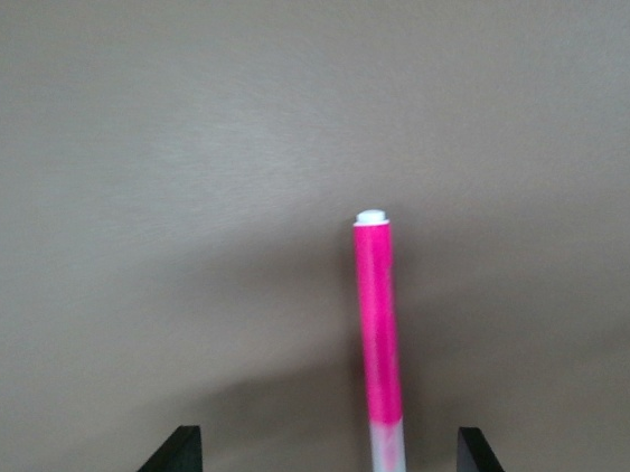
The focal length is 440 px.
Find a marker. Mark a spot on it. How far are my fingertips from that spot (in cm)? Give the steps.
Where the fingertips would meet: at (331, 437), depth ≈ 16.4 cm
Marker: at (379, 347), depth ≈ 18.5 cm
Ahead = object depth - fingertip depth = 18.5 - 16.4 = 2.1 cm
Right of the fingertips ≈ 2.0 cm
Down from the fingertips ≈ -3.1 cm
Total distance = √(ahead² + right² + down²) = √(2.1² + 2.0² + (-3.1)²) = 4.2 cm
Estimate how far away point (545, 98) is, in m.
0.190
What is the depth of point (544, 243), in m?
0.202
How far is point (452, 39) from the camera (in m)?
0.180
